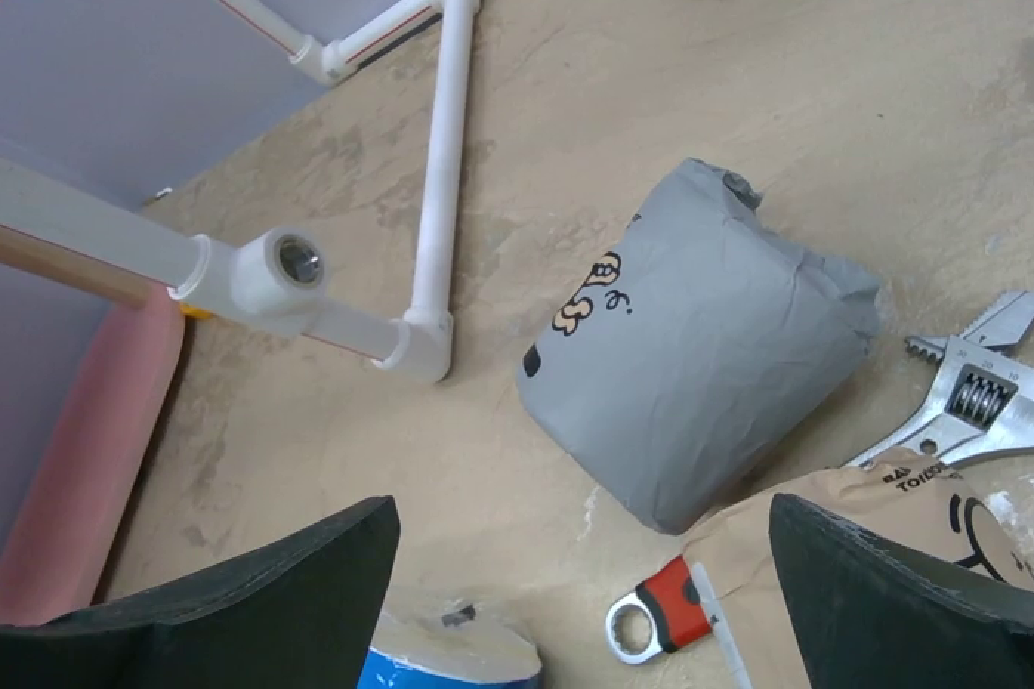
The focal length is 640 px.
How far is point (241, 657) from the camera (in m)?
0.08
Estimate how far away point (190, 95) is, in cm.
69.8
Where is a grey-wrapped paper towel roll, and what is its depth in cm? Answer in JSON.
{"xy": [709, 333], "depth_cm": 24.1}
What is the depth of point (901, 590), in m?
0.08
